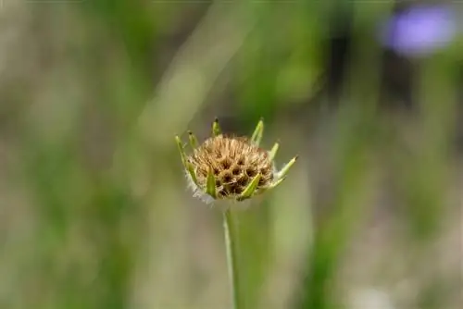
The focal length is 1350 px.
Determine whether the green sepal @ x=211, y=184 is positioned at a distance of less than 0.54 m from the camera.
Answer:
yes
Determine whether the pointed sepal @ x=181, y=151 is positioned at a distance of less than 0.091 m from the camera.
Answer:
no
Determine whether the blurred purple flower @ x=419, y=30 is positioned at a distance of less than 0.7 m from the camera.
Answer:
yes
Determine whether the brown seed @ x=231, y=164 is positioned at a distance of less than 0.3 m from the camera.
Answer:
yes
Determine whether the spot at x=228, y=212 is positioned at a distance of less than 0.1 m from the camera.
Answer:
no
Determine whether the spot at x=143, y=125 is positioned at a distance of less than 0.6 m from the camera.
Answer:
yes
